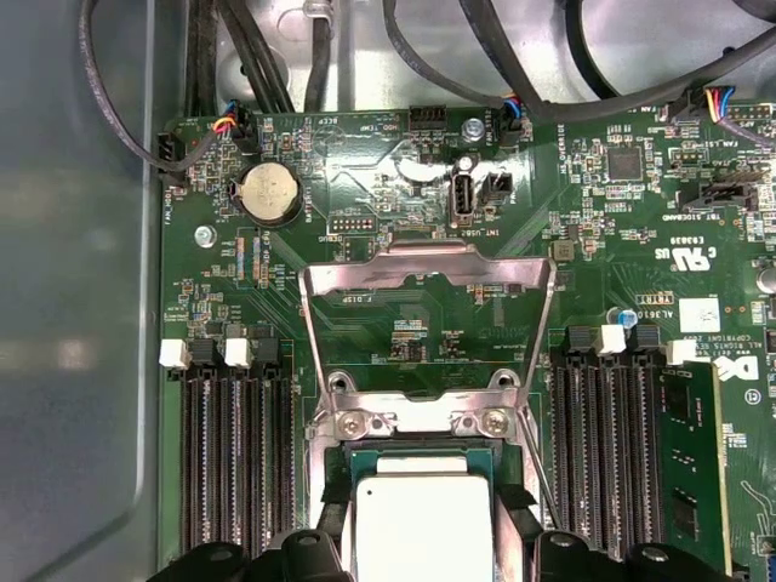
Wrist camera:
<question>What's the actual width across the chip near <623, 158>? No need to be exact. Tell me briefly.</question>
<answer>For the chip near <623, 158>, the width is 1 cm.</answer>
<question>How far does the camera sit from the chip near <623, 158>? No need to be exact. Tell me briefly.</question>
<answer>From the viewpoint of this photo, the chip near <623, 158> is 16 cm away.</answer>
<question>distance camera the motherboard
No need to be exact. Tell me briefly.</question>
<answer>Relative to the camera, the motherboard sits at a depth of 16 cm.</answer>
